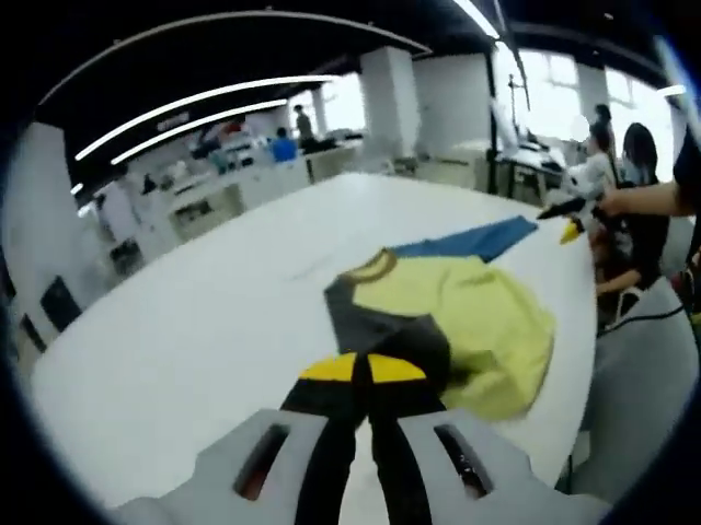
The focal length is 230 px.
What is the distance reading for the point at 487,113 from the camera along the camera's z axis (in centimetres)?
328.8

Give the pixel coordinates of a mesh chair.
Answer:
(646, 416)

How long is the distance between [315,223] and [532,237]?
2.065 ft

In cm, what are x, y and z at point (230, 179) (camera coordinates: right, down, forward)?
(-139.6, -82.9, 213.9)

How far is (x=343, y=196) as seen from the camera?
903mm

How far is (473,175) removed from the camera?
2.08m

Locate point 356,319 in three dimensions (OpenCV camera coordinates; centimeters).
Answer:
(-0.5, 9.9, 35.5)

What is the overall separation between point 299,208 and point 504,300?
0.75 m

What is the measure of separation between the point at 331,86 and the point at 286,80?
1.20 metres

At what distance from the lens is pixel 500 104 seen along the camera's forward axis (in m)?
0.72

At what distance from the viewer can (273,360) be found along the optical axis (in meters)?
0.31

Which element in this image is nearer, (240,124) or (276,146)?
(276,146)

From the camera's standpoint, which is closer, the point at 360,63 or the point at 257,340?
the point at 257,340

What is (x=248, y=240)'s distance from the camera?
2.239 ft

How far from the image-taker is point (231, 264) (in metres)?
0.57

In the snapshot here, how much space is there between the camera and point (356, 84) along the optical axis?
4268 mm

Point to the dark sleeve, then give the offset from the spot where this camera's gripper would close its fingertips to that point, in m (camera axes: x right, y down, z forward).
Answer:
(371, 327), offset (0.020, 0.055, 0.209)

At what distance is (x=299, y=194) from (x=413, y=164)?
9.662ft

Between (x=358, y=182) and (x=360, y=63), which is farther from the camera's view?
(x=360, y=63)
